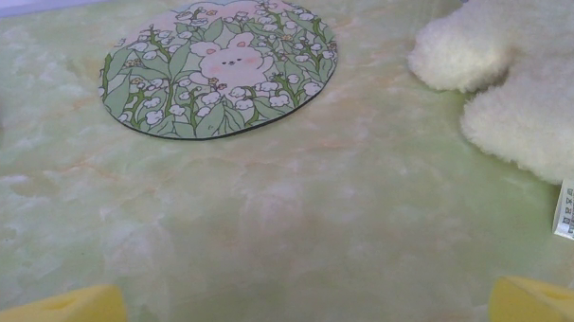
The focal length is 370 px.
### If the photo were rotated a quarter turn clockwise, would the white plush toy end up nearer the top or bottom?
bottom

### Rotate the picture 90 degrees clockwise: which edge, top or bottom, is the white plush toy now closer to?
bottom

